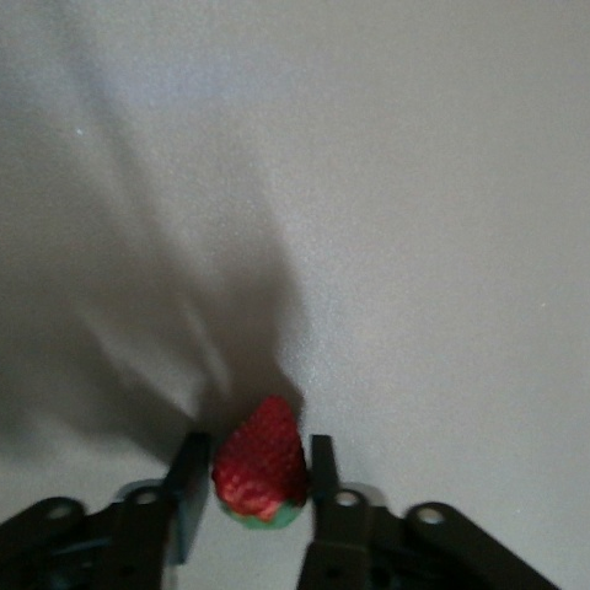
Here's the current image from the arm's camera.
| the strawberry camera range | 136 millimeters |
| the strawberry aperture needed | 28 millimeters |
